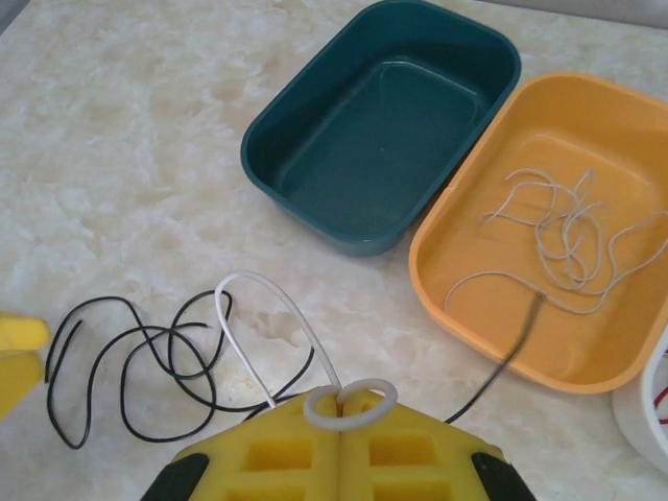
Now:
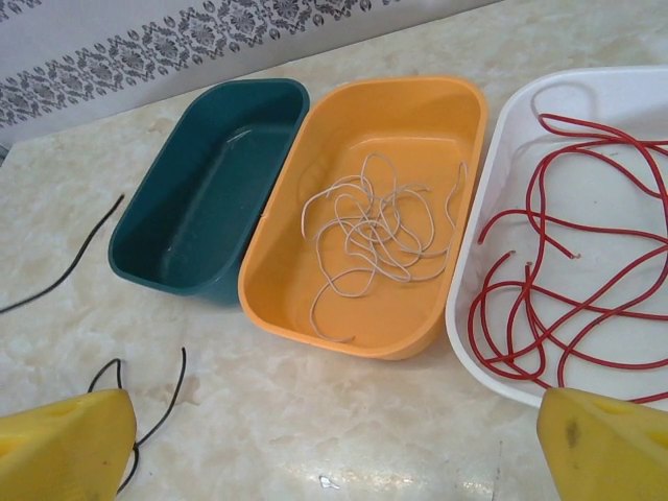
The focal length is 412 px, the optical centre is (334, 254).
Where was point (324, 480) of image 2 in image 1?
hidden
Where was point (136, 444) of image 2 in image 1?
[216, 362]
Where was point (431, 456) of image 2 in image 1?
[542, 483]
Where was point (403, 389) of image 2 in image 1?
[527, 410]
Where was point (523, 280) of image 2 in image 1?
out of view
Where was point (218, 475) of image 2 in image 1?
hidden
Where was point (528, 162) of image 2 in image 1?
out of view
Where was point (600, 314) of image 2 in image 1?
out of view
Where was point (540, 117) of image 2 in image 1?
out of view
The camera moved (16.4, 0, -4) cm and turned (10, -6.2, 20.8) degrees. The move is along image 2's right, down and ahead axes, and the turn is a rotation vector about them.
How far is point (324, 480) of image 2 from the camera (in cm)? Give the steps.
In image 1: hidden, so can't triangulate
Depth by eye ≈ 29.7 cm
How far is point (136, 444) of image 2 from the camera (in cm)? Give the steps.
In image 1: (216, 362)
Lens distortion: small
Without the rotation = (216, 362) rotated by (-10, 6.2, -20.8) degrees = (317, 468)
Shift in x = 317 − 136 = 181 px
Pixels from centre = 317 − 334 = -17 px
Depth = (focal length × move right − pixels from centre × move ahead) ÷ shift = (412 × 16.4 − (-17) × (-4)) ÷ 181 = (6756.8 − 68) ÷ 181 = 6688.8 ÷ 181 = 37.0 cm
